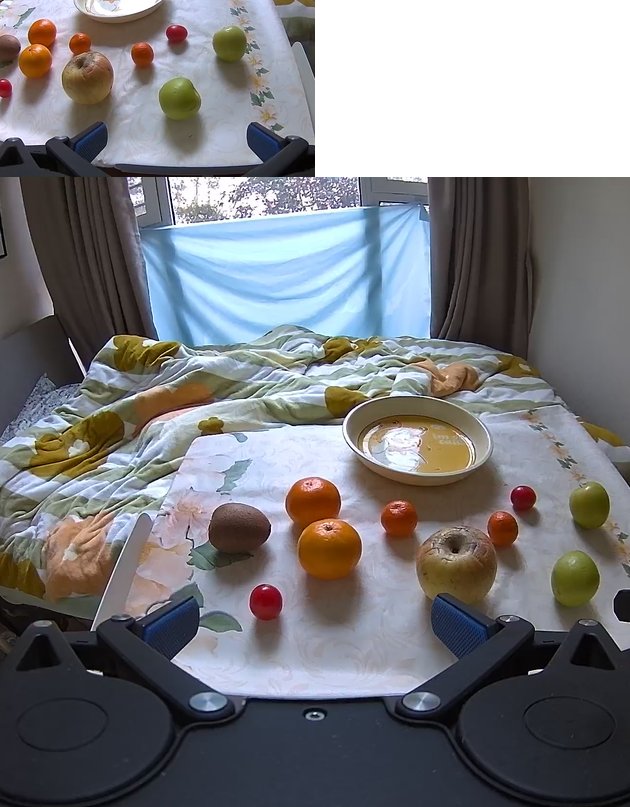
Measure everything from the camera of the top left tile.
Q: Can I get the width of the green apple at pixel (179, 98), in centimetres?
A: Approximately 4.7 cm.
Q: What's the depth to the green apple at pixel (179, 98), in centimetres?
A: About 24.7 cm.
